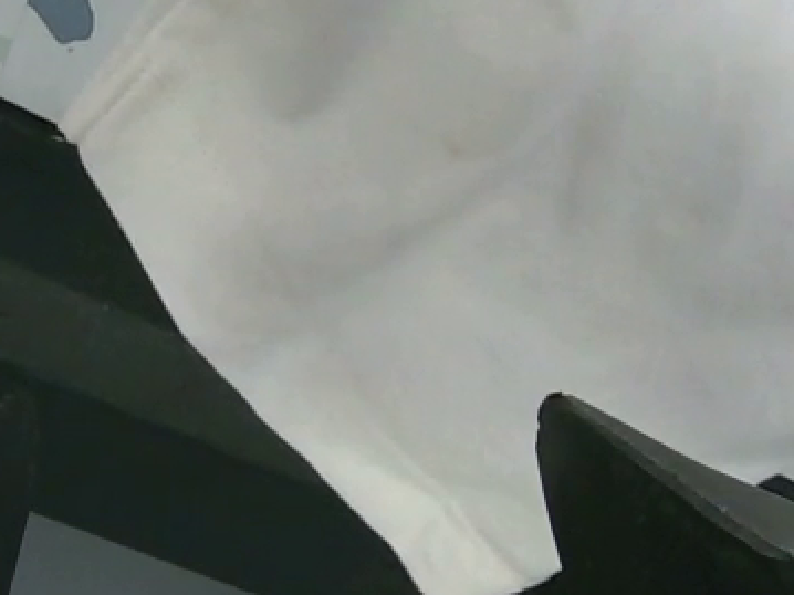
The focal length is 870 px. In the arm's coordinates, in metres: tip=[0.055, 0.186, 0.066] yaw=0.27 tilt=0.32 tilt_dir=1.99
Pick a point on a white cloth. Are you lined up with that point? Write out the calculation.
White cloth: pixel (569, 80)
Going straight down, the gripper lands at: (301, 250)
Error right in the image ≈ 0.055 m
Error up in the image ≈ 0.041 m
Image right, in the arm's axes = (cos(yaw), sin(yaw)) = (cos(0.27), sin(0.27)) = (0.964, 0.267)
Image up, in the arm's axes = (-sin(yaw), cos(yaw)) = (-0.267, 0.964)
Move = error right × image right + error up × image up = 0.055 × (0.964, 0.267) + 0.041 × (-0.267, 0.964) = (0.042, 0.054) m
Goal = tip + move = (0.055, 0.186) + (0.042, 0.054) = (0.097, 0.240) m
Length of the move = √(0.042² + 0.054²) = 0.068 m
Lined up (within 0.02 m)? 0.068 ≥ 0.02, so no
